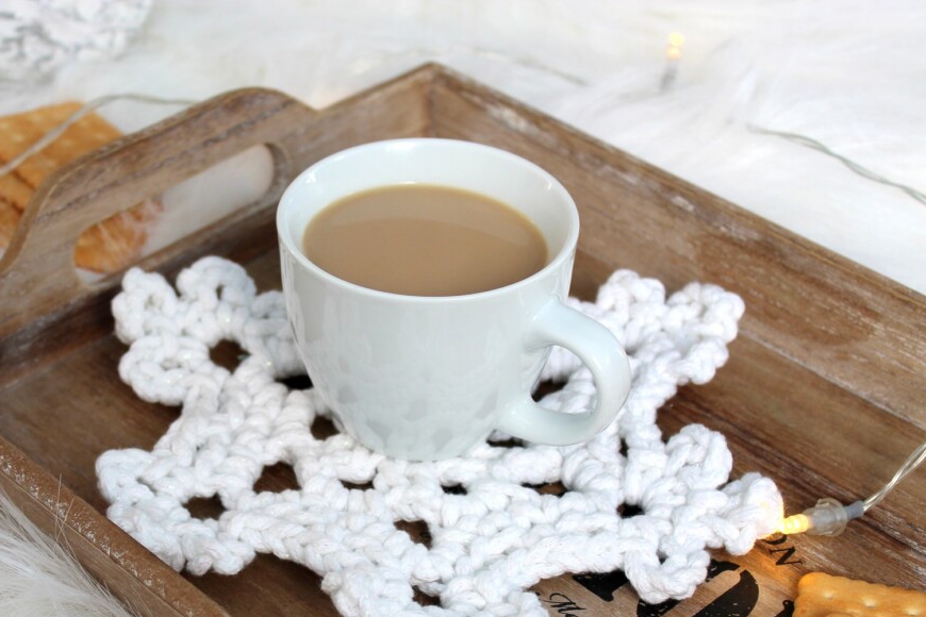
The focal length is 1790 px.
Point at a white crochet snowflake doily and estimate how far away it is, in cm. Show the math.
Pixel: (449, 498)
Edges: (108, 452), (777, 513)
Size in pixels = √((777 − 108)² + (513 − 452)²) = 672 px
Physical size ≈ 19.5 cm
Distance from the camera = focal length × physical size ÷ size in pixels = 1790 × 19.5 ÷ 672 = 51.9 cm
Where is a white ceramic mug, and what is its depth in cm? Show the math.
Pixel: (443, 338)
Edges: (293, 183), (586, 437)
Size in pixels = √((586 − 293)² + (437 − 183)²) = 388 px
Physical size ≈ 10.9 cm
Distance from the camera = focal length × physical size ÷ size in pixels = 1790 × 10.9 ÷ 388 = 50.3 cm
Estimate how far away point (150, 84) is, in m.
0.743
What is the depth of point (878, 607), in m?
0.490
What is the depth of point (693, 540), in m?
0.502
